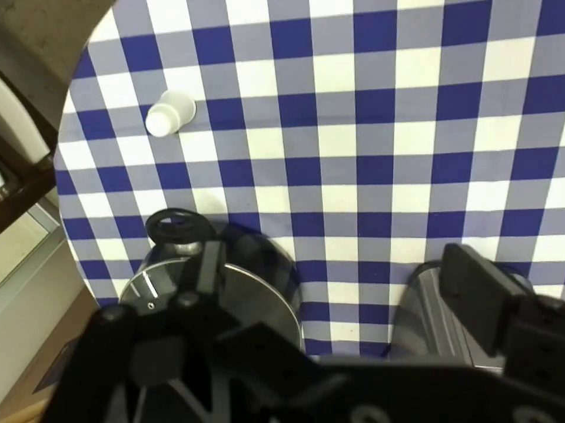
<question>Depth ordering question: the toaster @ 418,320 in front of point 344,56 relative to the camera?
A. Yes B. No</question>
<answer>B</answer>
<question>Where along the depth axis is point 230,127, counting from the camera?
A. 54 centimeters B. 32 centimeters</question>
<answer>A</answer>
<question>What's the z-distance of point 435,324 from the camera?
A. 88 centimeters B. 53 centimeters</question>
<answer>B</answer>
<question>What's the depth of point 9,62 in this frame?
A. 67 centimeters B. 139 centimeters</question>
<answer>B</answer>
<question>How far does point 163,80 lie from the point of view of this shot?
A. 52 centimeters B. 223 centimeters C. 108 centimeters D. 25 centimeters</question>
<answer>A</answer>
